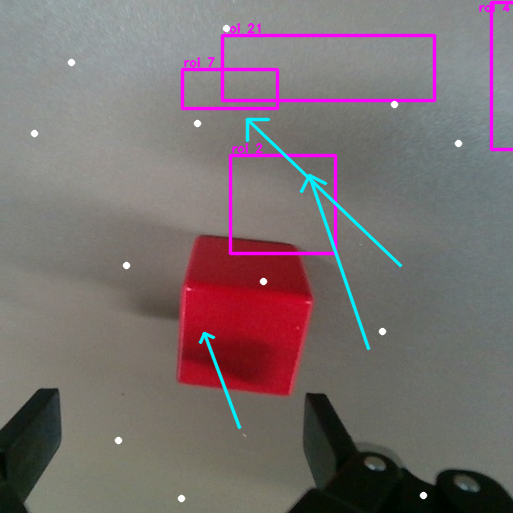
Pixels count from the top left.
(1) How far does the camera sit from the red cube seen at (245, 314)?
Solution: 16.5 centimetres
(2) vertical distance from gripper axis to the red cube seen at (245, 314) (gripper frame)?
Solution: 4.1 centimetres up
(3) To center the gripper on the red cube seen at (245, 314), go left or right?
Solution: right
